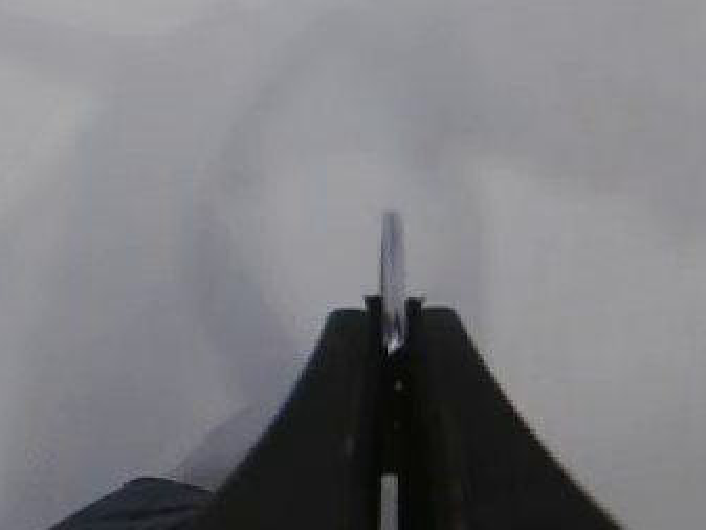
Distance from the surface at (443, 388) to the surface at (489, 133)? Use a full sentence.
The surface at (489, 133) and the surface at (443, 388) sit about 0.140 m from each other.
Work out how far the surface at (49, 93) is from the surface at (237, 528). Use a full sentence.
The vector from the surface at (49, 93) to the surface at (237, 528) has a length of 0.224 m.
In this image, which is closer: the surface at (443, 388) or the surface at (489, 133)? Use a full sentence.
Of the surface at (489, 133) and the surface at (443, 388), the one nearer the lens is the surface at (443, 388).
Measure the surface at (78, 237) to the surface at (252, 420), straight line. Use a full sentence.
The direct distance between the surface at (78, 237) and the surface at (252, 420) works out to 0.069 m.
How far is the surface at (252, 420) from where the picture was taken? Use a full sentence.
The camera is separated from the surface at (252, 420) by 0.239 m.
please estimate depth for the surface at (237, 528)
Use a full sentence.
The range from the camera to the surface at (237, 528) is 0.077 m.
How far off is the surface at (78, 237) from whoever took this picture? Tell me briefly.
The depth of the surface at (78, 237) is 0.266 m.
In this photo, does the surface at (49, 93) lie less than 0.5 m from the point the shot was taken from? (yes/no)
Yes
